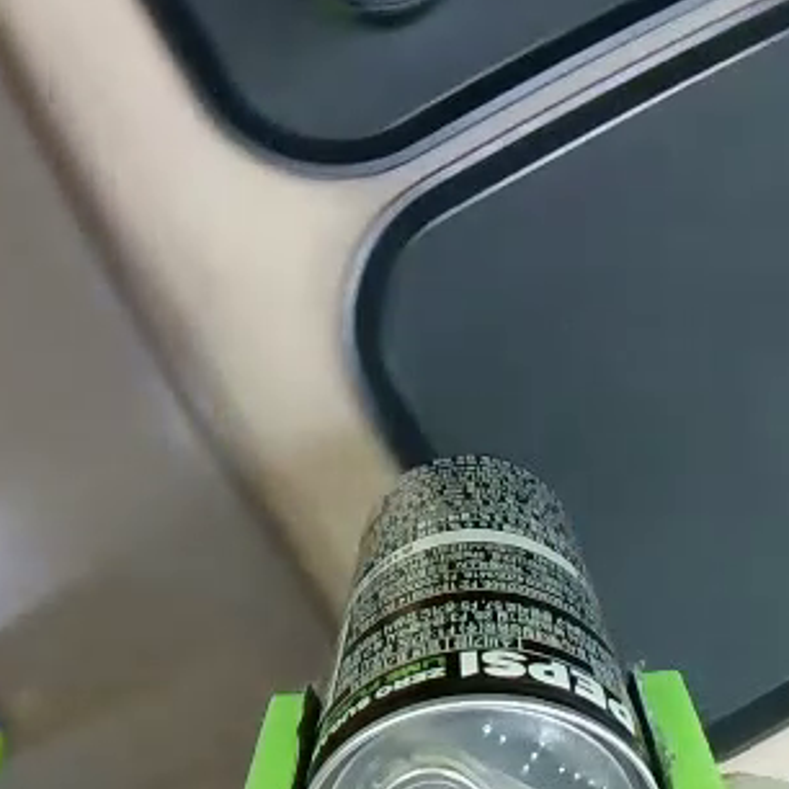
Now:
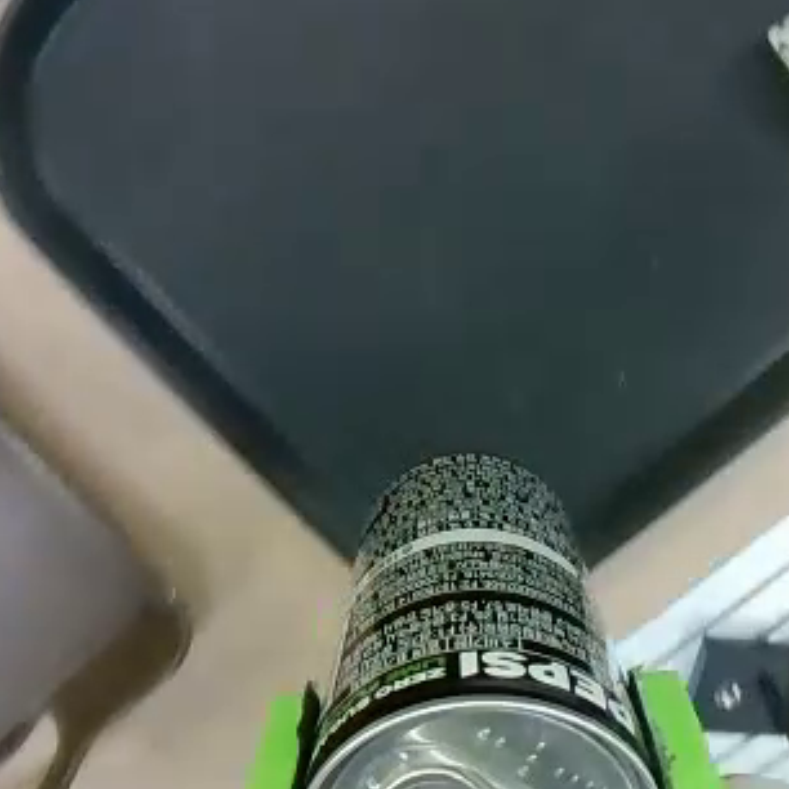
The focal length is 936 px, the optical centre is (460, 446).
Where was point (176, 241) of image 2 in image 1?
[487, 436]
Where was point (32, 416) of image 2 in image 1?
[305, 551]
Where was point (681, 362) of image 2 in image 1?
out of view
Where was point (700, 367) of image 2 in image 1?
out of view
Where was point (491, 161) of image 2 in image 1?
[748, 428]
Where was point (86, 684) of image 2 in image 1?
out of view
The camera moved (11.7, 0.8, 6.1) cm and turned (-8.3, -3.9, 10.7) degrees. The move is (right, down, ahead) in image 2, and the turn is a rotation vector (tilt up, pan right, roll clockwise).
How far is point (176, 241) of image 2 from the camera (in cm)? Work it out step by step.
In image 1: (487, 436)
Lens distortion: too large to triangulate
Depth ≈ 28.1 cm
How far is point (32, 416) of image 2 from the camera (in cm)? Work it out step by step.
In image 1: (305, 551)
Lens distortion: too large to triangulate
Depth ≈ 30.2 cm
